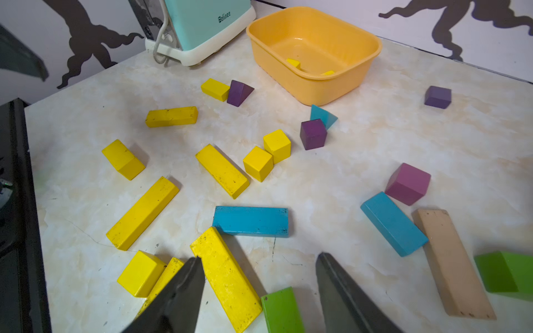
1. Tell me how far it is between the orange tub @ x=298, y=33 and the long yellow bar @ x=234, y=290.
~19.5 in
2. If you measured from the camera, would the purple block @ x=408, y=184 or the long yellow bar @ x=234, y=290 be closer?
The long yellow bar
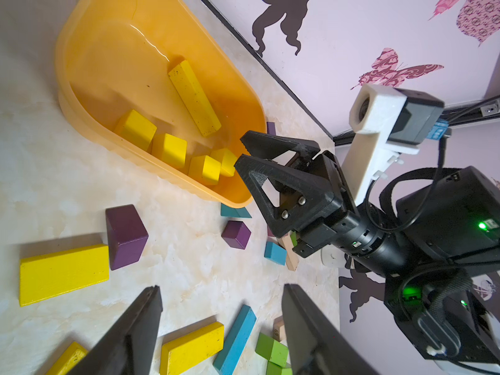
3. Tell me how far it is between the orange-yellow tub @ x=125, y=41 and the yellow cube @ x=135, y=128.
~4.0 in
4. If you measured from the camera, would the short yellow block @ x=54, y=274 or the yellow cube @ x=135, y=128 be closer?
The short yellow block
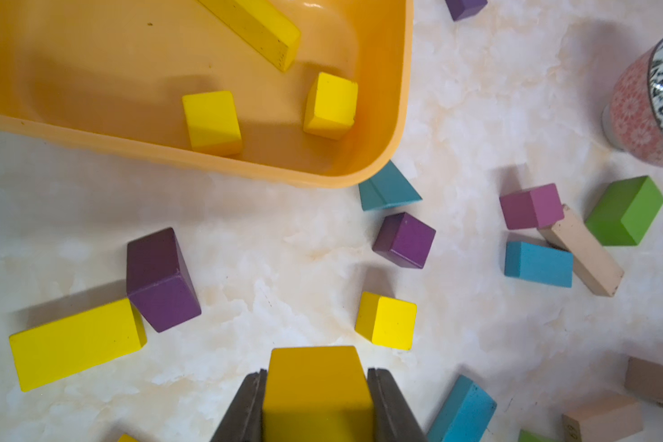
5. Tell me how far it is between the yellow building block @ x=317, y=409 and the yellow cube @ x=208, y=108.
~6.5 in
6. If you measured from the camera, would the orange-yellow tub or the yellow building block @ x=317, y=409 be closer?
The yellow building block
